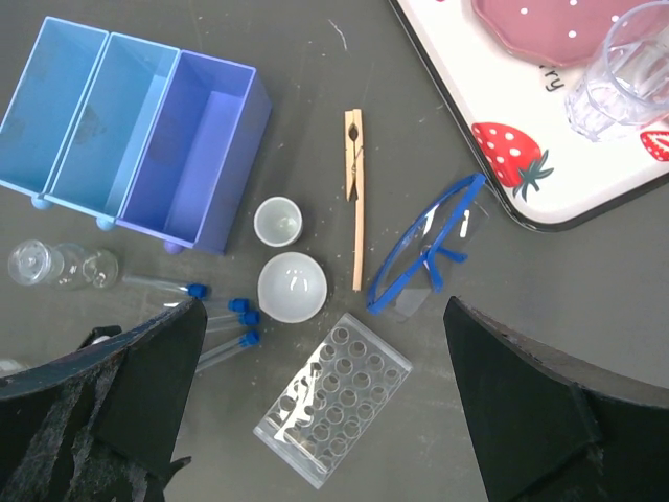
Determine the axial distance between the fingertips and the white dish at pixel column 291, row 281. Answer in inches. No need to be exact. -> 6 inches
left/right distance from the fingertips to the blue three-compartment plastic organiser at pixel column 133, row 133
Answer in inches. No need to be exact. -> 8 inches left
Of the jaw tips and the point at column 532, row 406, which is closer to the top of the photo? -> The jaw tips
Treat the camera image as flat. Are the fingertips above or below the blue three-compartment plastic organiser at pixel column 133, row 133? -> Below
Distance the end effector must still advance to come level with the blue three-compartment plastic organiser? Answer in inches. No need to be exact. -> 12 inches
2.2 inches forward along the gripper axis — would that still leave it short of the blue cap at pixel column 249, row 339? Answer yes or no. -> Yes
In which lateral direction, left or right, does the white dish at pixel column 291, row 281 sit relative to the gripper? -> Left
